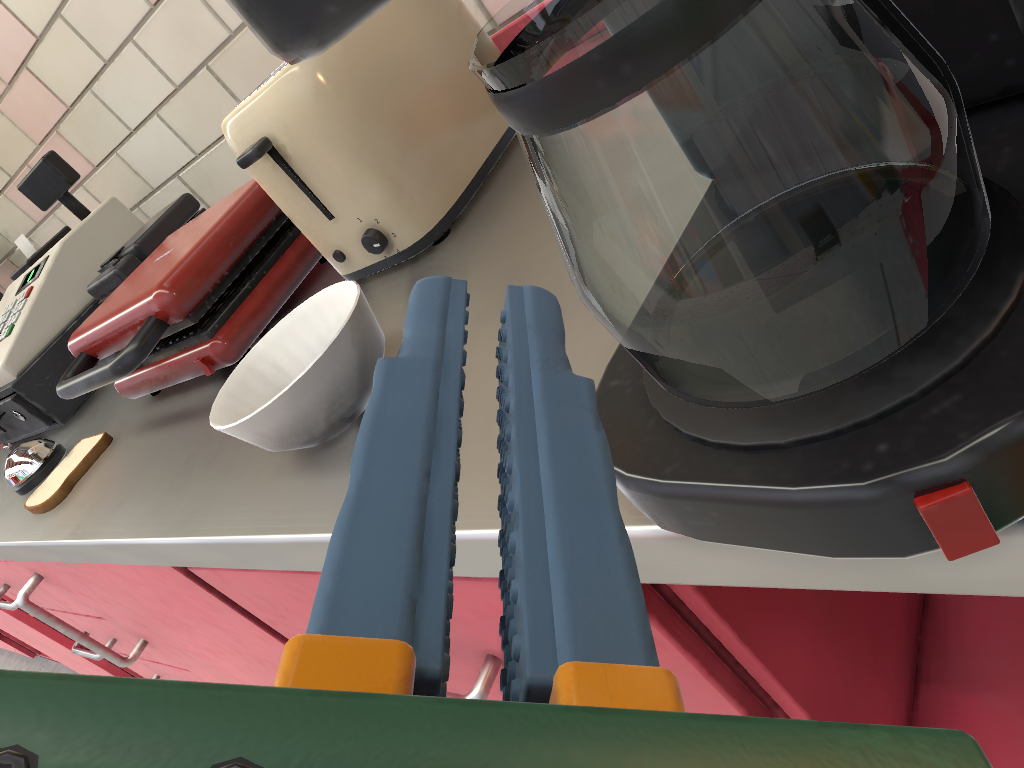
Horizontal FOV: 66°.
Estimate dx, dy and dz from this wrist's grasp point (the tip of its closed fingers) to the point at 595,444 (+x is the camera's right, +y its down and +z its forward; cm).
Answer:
(1.8, 2.3, -5.4)

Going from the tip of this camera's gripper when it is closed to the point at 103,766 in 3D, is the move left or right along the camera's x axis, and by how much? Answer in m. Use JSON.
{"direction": "left", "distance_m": 0.022}

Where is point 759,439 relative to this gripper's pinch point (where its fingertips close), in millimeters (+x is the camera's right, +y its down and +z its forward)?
(84, 32, 77)

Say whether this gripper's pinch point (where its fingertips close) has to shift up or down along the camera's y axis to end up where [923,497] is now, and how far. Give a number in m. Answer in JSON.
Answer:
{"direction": "down", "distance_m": 0.045}

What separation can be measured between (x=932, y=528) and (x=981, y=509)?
0.013 metres

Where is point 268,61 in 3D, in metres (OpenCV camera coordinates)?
(-0.371, -0.492, 1.192)

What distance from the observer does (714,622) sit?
40.8cm

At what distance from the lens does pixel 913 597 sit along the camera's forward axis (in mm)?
602

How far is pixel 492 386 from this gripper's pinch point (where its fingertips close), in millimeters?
295

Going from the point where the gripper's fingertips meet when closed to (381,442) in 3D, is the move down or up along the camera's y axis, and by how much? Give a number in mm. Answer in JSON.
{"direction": "down", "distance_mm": 22}

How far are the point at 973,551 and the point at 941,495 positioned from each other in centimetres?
2.1

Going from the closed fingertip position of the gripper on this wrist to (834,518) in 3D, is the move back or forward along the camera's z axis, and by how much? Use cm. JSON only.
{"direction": "forward", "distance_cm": 5.7}

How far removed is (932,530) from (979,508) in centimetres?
1.3

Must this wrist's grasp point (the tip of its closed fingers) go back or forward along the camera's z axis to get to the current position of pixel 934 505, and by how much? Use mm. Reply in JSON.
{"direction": "forward", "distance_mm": 37}

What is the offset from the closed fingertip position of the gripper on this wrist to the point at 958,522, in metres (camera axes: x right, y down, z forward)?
(0.125, 0.051, 0.041)

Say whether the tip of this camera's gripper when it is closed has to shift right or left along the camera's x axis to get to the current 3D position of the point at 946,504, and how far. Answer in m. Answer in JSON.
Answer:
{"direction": "right", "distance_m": 0.120}

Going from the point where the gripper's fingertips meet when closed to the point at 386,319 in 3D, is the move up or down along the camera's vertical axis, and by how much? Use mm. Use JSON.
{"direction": "up", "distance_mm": 40}

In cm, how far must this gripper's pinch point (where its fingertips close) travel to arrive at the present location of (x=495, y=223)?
50.3

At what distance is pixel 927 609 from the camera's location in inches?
23.93

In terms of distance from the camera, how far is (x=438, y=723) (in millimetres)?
60
